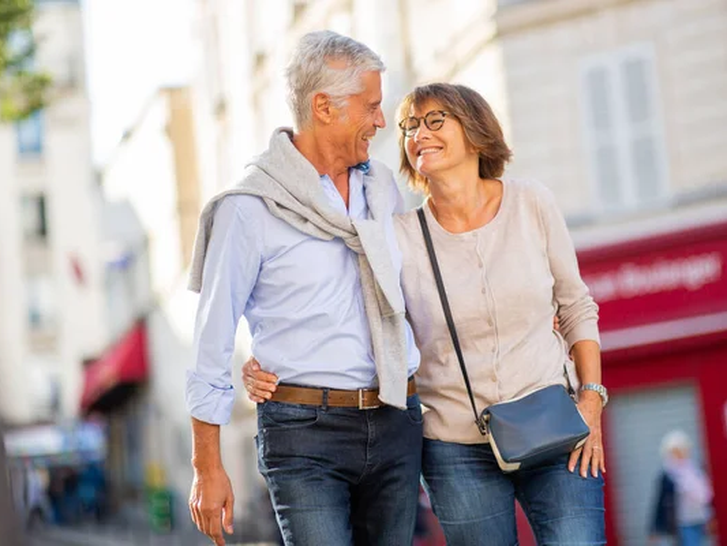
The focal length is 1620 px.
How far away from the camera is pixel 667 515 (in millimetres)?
15782

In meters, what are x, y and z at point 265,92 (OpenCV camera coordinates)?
(-1.85, -3.40, 30.49)

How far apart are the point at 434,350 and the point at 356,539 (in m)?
0.50

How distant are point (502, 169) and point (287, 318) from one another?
794 millimetres

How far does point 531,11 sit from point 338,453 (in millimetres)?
16306

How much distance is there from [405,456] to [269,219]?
65 centimetres

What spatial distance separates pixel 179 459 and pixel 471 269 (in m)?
35.4

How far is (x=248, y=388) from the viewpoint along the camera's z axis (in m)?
3.81

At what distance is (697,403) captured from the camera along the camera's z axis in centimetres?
1914

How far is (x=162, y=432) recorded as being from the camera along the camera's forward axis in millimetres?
41054

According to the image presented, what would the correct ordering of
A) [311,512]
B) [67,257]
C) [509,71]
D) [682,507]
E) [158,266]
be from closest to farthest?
[311,512]
[682,507]
[509,71]
[158,266]
[67,257]

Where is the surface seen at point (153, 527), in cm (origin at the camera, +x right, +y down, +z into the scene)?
(-454, 550, 3503)

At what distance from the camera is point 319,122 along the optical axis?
155 inches

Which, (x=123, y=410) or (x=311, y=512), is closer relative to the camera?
(x=311, y=512)

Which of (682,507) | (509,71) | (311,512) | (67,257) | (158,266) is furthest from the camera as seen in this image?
(67,257)

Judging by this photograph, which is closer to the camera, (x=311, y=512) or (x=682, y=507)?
(x=311, y=512)

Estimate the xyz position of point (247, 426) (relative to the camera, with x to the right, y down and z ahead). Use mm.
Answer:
(-2336, 3092, 32639)

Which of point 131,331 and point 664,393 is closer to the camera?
point 664,393

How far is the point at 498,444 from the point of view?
3.83 meters

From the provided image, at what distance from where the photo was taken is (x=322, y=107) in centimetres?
390

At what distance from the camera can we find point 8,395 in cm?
112

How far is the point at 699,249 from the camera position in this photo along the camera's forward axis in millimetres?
18969

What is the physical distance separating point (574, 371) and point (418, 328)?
17.0 inches
